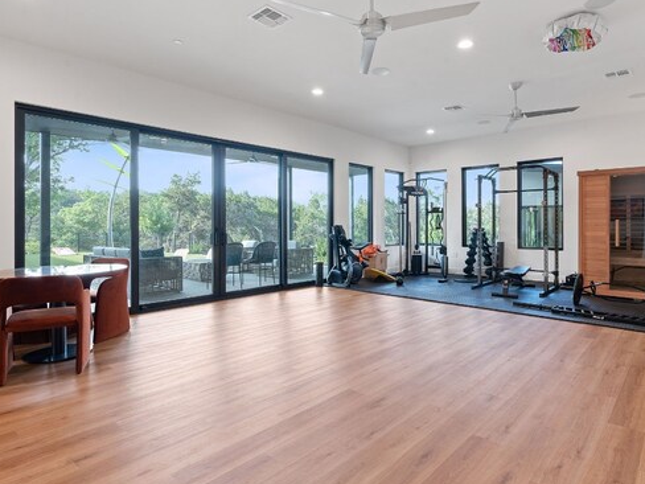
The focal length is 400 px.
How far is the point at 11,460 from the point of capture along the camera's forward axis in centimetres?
214

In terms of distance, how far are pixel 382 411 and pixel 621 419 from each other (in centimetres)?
144

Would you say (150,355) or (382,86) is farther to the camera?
(382,86)

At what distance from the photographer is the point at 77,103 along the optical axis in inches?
199

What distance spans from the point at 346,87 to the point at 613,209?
15.4 feet

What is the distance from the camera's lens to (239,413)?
255cm

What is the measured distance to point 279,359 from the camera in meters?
3.56

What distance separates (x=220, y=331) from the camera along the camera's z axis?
4583mm

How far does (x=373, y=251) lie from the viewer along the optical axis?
809cm

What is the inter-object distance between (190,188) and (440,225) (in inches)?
228

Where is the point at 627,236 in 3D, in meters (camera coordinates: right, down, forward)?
(4.88, -0.09, 5.89)

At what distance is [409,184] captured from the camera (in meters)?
10.1

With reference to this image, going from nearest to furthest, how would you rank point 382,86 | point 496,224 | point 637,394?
point 637,394 → point 382,86 → point 496,224

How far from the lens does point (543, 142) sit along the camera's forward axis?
7.70 metres

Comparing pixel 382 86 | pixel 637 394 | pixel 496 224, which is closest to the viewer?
pixel 637 394

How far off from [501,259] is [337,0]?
6.53m

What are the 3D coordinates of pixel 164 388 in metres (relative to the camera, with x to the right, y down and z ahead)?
(-1.14, 1.07, 3.01)

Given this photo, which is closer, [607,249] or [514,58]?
[514,58]

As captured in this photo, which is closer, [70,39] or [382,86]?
[70,39]

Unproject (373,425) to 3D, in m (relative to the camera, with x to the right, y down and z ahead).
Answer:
(0.31, 1.08, 2.31)

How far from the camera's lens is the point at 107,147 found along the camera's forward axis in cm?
551

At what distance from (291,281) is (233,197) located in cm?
197

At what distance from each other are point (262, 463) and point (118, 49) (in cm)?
477
